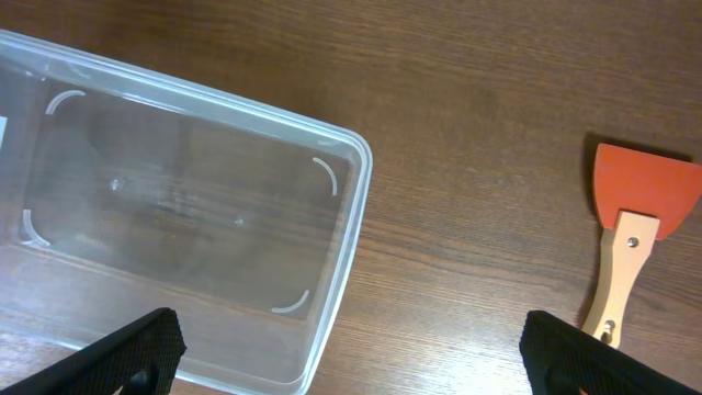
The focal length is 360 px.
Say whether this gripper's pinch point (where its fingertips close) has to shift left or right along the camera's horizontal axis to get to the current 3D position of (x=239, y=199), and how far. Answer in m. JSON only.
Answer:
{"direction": "left", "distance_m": 0.098}

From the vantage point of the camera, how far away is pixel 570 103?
0.318m

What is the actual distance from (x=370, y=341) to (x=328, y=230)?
4.35 inches

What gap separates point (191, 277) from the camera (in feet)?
1.078

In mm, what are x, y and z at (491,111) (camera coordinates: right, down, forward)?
(130, -76, 319)

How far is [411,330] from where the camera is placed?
329 millimetres

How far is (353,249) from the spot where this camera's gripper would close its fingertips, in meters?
0.230

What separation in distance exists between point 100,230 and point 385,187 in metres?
0.267

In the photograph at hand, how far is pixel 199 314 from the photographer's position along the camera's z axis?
1.084 ft

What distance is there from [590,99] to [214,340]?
0.410 m

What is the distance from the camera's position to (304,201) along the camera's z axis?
0.324 m

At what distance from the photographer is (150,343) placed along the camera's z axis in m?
0.082

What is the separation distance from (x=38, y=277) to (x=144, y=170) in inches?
5.63

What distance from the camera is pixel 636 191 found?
1.006ft

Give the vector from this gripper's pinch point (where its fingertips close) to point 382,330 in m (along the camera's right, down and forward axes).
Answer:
(0.032, 0.090, 0.234)

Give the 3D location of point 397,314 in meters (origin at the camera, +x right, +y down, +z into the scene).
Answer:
(0.046, 0.109, 0.328)

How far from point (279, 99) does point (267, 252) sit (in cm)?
14.0

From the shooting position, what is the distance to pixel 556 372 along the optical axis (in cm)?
8.0

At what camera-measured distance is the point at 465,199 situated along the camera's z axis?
1.058 ft

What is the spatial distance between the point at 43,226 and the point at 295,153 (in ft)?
0.807

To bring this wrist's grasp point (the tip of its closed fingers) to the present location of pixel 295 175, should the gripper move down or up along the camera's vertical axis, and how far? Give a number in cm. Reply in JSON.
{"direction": "up", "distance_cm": 5.4}

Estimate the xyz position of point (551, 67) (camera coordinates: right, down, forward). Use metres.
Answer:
(0.183, -0.116, 0.317)
